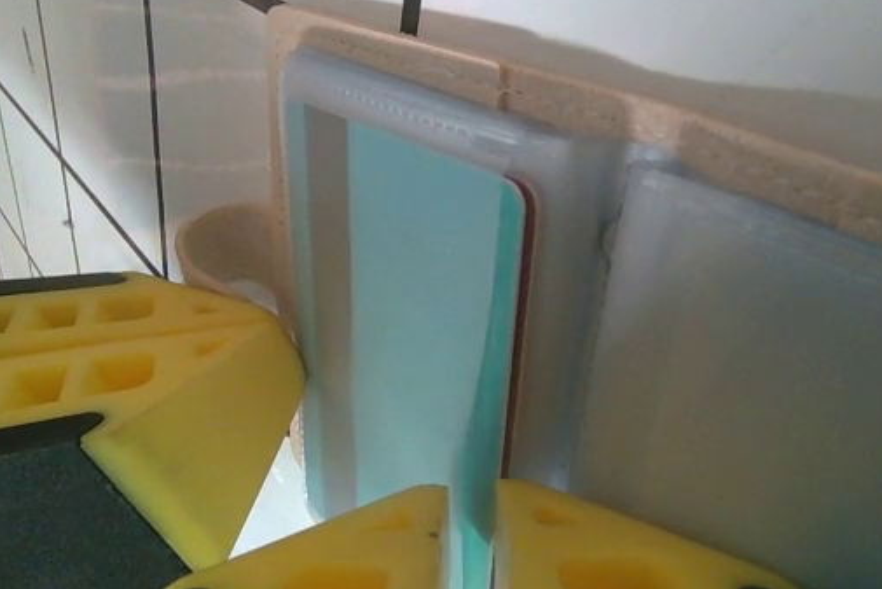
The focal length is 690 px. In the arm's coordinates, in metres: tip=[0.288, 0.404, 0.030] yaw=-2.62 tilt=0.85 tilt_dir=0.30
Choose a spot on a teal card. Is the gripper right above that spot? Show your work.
Teal card: pixel (425, 327)
Spot straight below the gripper: (493, 504)
Gap right in the picture ≈ -0.013 m
Gap up in the picture ≈ 0.023 m
Picture right, in the arm's axes = (cos(yaw), sin(yaw)) = (cos(-2.62), sin(-2.62)) = (-0.867, -0.498)
Picture up, in the arm's axes = (-sin(yaw), cos(yaw)) = (0.498, -0.867)
Move = gap right · picture right + gap up · picture up = -0.013 · (-0.867, -0.498) + 0.023 · (0.498, -0.867) = (0.023, -0.013) m
New position = tip + move = (0.288, 0.404) + (0.023, -0.013) = (0.311, 0.391) m
Distance to move = √(0.023² + (-0.013)²) = 0.026 m
Lined up (within 0.02 m)? 0.026 ≥ 0.02, so no
